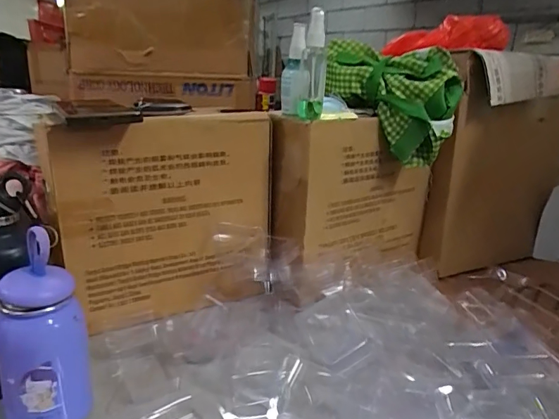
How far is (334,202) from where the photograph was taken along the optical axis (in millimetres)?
643

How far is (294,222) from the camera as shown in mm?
626

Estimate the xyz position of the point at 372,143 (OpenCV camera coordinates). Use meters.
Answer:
(0.137, -0.098, 0.652)

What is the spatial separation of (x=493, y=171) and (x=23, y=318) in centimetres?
75.2

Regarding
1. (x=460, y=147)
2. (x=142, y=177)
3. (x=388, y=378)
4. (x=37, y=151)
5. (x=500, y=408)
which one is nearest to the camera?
(x=500, y=408)

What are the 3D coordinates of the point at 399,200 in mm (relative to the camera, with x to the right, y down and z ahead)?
(197, -16, 721)

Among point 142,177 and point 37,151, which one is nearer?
point 142,177

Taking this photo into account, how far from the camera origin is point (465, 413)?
427 mm

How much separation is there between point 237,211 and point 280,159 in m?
0.096

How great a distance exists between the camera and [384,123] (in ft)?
2.105

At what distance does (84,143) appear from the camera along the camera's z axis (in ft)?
1.646

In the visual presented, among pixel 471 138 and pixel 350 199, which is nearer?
pixel 350 199

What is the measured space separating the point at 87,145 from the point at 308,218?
0.300 m

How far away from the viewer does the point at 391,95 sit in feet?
2.091

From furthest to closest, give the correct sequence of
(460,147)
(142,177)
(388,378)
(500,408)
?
(460,147) > (142,177) > (388,378) > (500,408)

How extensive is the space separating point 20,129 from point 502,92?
0.719m

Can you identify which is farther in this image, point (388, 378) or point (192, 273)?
point (192, 273)

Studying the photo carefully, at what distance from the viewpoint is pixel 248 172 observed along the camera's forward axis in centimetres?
61.3

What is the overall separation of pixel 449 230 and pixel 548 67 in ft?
1.086

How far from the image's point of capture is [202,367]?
1.722 feet

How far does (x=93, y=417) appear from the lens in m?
0.439

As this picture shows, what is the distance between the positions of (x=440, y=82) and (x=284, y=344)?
40.7 centimetres

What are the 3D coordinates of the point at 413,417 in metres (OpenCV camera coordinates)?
(0.135, 0.210, 0.442)
